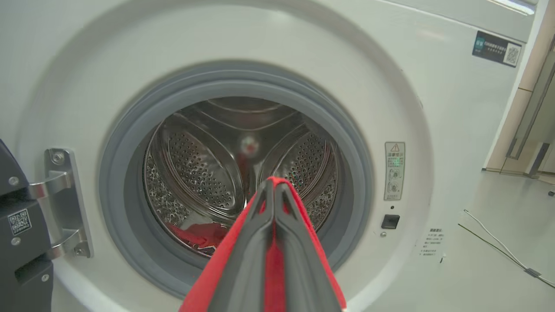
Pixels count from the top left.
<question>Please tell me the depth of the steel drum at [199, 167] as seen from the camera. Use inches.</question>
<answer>around 23.4 inches</answer>
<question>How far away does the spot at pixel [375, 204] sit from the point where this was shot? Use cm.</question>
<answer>around 26.5 centimeters</answer>
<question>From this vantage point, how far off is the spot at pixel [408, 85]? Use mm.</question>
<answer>around 205 millimeters</answer>
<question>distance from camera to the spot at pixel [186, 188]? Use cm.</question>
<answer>around 60.1 centimeters</answer>
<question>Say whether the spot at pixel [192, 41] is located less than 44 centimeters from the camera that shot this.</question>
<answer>yes</answer>
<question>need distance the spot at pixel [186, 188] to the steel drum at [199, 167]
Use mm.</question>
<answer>around 72 millimeters</answer>
